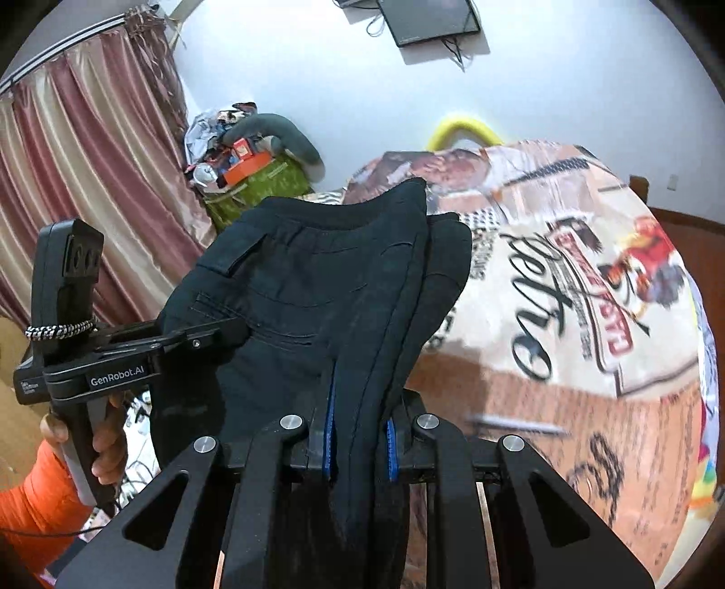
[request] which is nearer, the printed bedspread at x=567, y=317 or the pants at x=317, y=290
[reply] The pants
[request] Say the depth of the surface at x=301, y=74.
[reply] Approx. 114.3cm
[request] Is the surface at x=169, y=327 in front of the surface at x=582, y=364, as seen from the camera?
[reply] Yes
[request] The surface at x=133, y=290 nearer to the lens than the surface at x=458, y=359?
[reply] No
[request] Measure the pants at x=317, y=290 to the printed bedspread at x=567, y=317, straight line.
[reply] Approx. 29.0cm
